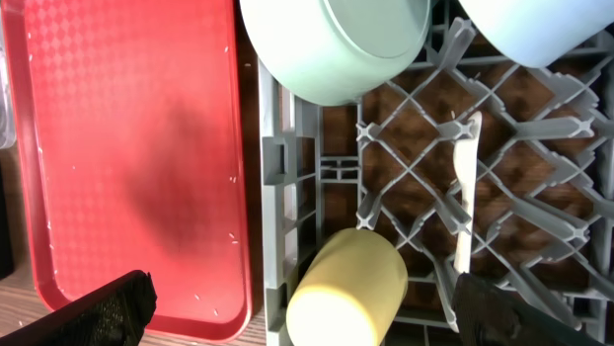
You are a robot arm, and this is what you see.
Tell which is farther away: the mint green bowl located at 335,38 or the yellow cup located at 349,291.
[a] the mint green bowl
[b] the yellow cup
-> b
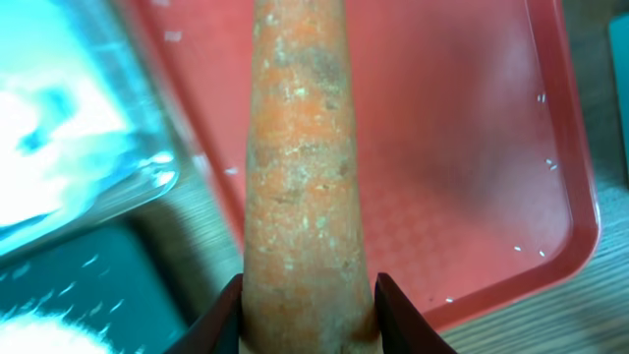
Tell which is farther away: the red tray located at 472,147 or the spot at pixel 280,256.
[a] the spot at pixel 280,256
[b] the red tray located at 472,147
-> b
